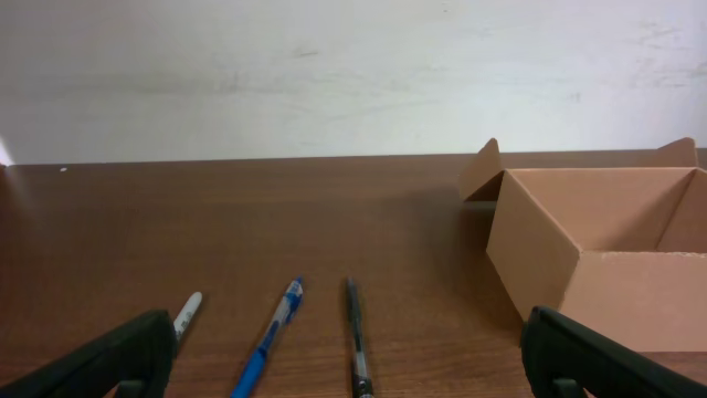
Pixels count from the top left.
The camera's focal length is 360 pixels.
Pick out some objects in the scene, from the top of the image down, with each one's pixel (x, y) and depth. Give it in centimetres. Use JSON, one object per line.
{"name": "brown cardboard box", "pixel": [621, 252], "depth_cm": 22.9}
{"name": "blue pen", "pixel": [291, 301], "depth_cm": 32.5}
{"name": "white marker", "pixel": [181, 322], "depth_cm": 30.1}
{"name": "black pen", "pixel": [361, 381], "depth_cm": 25.6}

